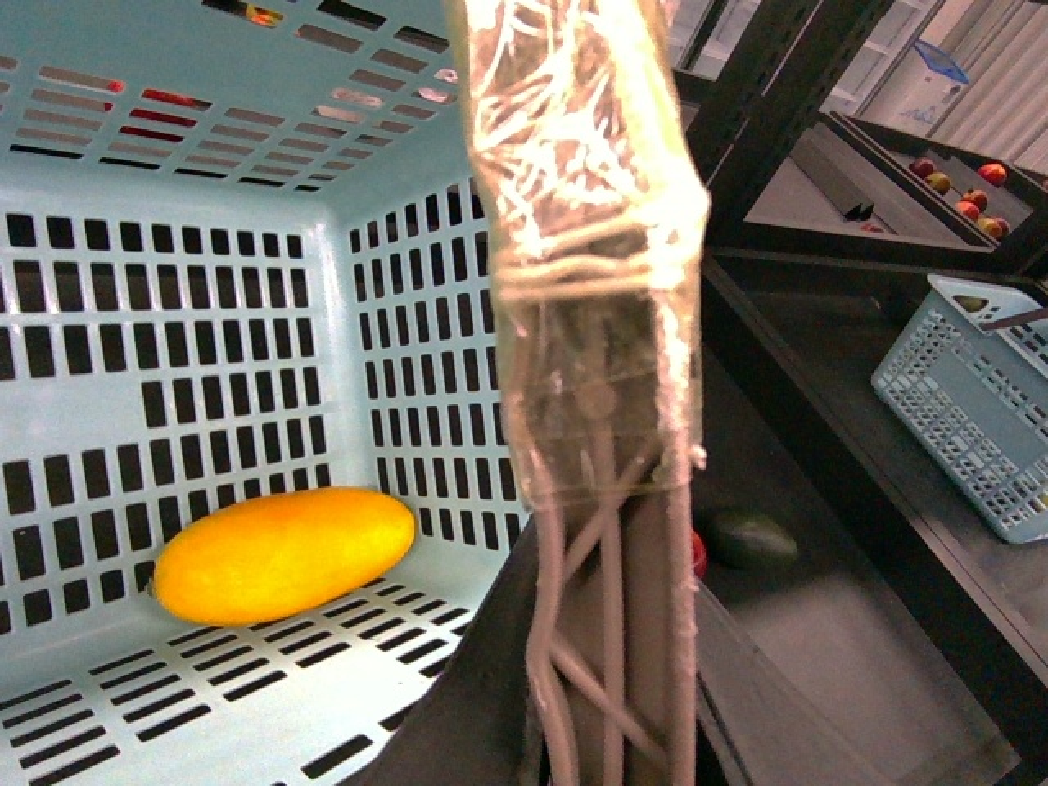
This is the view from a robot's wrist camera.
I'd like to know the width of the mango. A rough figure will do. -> About 57 millimetres
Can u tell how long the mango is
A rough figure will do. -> About 120 millimetres
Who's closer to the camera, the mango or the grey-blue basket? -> The mango
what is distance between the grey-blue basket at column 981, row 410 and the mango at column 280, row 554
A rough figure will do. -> About 1044 millimetres
